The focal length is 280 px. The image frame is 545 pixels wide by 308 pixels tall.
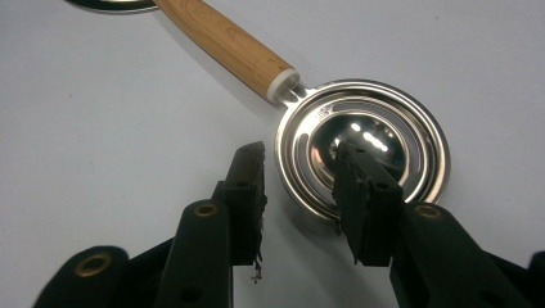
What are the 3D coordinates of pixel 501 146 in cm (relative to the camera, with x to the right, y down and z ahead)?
(11.0, -0.3, 13.2)

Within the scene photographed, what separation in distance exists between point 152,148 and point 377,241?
0.115 m

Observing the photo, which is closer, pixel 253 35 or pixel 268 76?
pixel 268 76

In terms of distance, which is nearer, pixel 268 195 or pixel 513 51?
pixel 268 195

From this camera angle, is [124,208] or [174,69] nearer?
[124,208]

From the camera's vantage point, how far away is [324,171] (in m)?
0.122

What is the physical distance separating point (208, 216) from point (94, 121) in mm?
120

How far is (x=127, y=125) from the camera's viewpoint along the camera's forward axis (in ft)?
0.486

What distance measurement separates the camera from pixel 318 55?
0.531ft

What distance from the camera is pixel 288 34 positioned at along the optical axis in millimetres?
170

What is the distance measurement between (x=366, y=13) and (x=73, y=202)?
19.4cm

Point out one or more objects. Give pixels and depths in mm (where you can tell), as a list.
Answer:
- steel slotted spoon (364, 145)
- wooden handle (225, 49): 143 mm

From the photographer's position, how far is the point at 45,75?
0.166m

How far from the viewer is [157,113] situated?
0.493 feet

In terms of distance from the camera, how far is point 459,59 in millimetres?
156

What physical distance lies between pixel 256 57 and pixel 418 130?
0.083 meters

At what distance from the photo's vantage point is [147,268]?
0.206ft

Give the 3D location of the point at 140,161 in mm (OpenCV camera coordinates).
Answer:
(-65, 4, 139)
